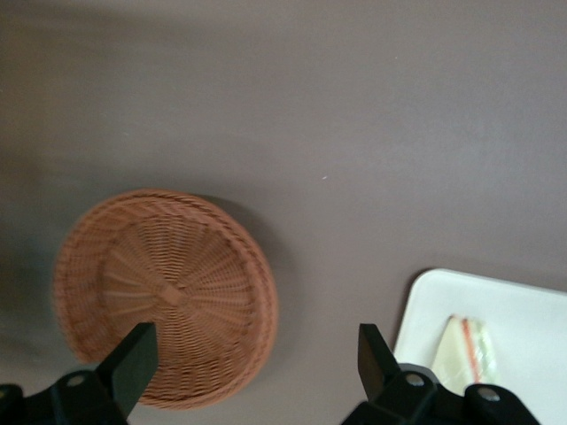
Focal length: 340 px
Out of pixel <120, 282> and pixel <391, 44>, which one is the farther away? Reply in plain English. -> Depth comparison of pixel <120, 282> and pixel <391, 44>: the farther is pixel <120, 282>.
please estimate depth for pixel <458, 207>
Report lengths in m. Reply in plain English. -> The camera is separated from pixel <458, 207> by 0.429 metres.
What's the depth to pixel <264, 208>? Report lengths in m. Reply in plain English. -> Relative to the camera, pixel <264, 208> sits at a depth of 0.451 metres.
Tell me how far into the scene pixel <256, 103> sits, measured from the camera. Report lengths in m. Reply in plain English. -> By my estimate, pixel <256, 103> is 0.430 metres from the camera.
